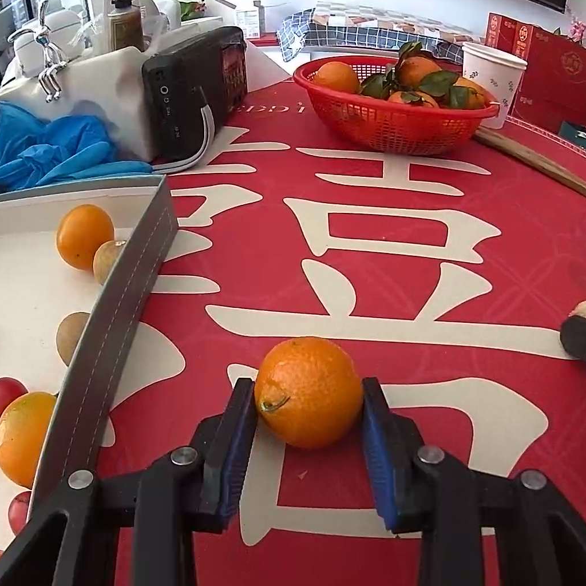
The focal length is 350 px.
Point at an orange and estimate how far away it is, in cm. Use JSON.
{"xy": [309, 390], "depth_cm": 9.5}
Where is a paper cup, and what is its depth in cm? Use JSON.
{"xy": [492, 77], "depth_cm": 25.6}
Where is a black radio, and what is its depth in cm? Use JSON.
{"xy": [194, 88], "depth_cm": 19.1}
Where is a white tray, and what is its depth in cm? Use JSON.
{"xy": [126, 300], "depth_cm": 13.8}
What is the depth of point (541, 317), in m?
0.15
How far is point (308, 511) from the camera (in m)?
0.10
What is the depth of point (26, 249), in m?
0.18
